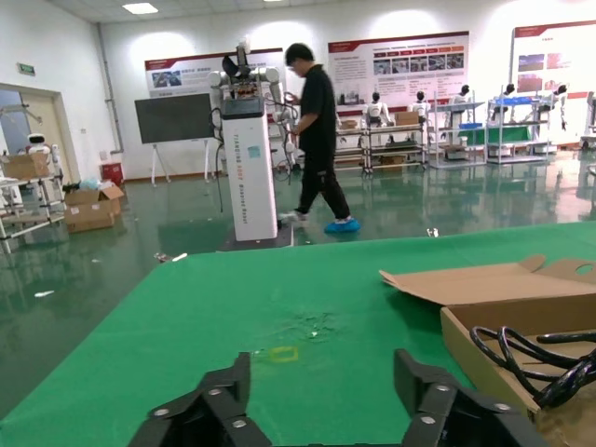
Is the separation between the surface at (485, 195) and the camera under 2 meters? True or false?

false

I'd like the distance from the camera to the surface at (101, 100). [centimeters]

647.6 centimeters

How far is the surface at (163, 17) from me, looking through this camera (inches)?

245.2 inches

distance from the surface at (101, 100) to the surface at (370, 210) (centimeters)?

538.7 centimeters

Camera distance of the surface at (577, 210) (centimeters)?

332.7 centimeters

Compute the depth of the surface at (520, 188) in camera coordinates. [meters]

4.173 meters

